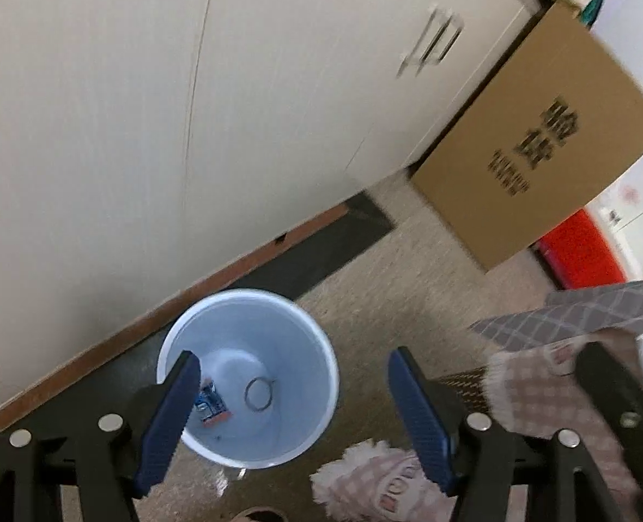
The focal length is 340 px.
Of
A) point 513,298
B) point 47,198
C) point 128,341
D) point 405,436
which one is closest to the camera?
point 47,198

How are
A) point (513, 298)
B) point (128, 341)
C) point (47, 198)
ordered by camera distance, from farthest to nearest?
point (513, 298) → point (128, 341) → point (47, 198)

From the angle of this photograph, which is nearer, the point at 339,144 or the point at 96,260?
the point at 96,260

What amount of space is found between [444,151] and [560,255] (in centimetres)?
73.8

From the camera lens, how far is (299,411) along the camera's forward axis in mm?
512

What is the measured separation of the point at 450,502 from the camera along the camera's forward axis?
20.6 cm

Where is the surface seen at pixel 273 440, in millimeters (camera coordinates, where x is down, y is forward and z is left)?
(288, 479, 72)

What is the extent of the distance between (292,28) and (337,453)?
2.487ft

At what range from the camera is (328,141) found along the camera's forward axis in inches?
20.76

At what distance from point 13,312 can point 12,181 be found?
0.671ft

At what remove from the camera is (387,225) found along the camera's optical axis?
39.76 inches

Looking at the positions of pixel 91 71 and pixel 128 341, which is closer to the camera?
pixel 91 71

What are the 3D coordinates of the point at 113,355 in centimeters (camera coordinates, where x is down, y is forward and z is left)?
(19.1, 56.2, 41.8)

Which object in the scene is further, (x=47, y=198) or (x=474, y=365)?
(x=474, y=365)

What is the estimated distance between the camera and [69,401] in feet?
1.585

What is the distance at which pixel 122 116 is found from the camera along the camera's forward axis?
0.692 feet

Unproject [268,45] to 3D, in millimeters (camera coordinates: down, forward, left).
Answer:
(-196, 255, 44)

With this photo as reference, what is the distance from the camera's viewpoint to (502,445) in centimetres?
6.5

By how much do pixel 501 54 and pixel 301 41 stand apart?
2.469 feet

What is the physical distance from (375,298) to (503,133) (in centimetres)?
61.8

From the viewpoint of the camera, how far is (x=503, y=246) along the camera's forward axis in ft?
3.298

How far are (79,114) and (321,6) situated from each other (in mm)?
230

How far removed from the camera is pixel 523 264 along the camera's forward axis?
49.10 inches
